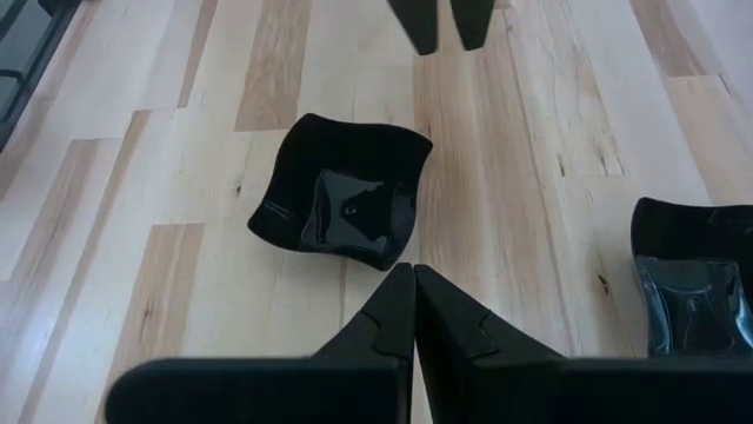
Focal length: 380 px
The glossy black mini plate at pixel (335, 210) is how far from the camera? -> Approximately 24.8 centimetres.
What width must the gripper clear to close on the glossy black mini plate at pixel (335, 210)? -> 9.1 centimetres
